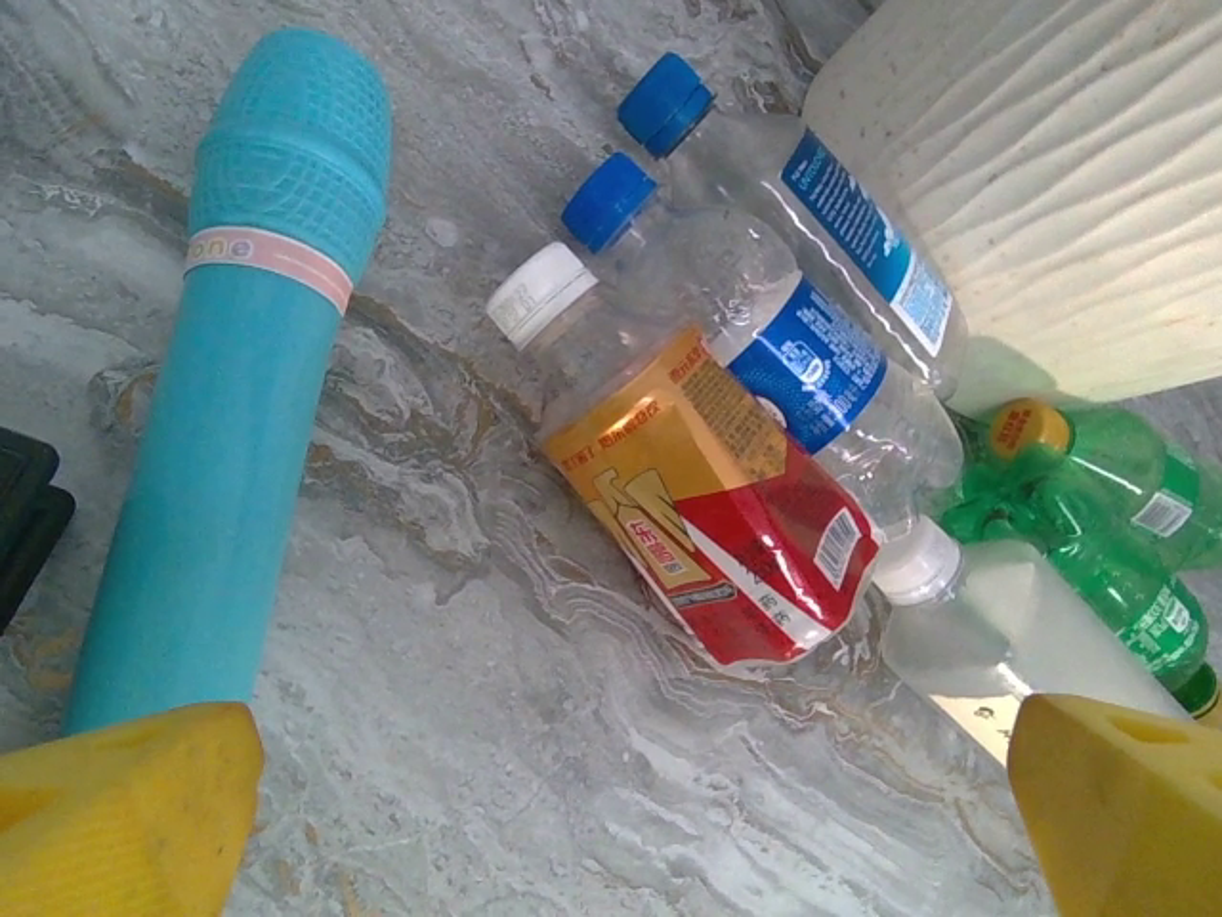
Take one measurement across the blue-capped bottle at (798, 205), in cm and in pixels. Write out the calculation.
Actual span ~ 15.8 cm
Endpoints: (636, 86), (966, 330)
Apparent span = sqrt((966 - 636)**2 + (330 - 86)**2) = 410 px
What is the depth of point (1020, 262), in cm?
28.0
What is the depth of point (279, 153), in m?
0.17
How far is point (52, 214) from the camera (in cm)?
18.1
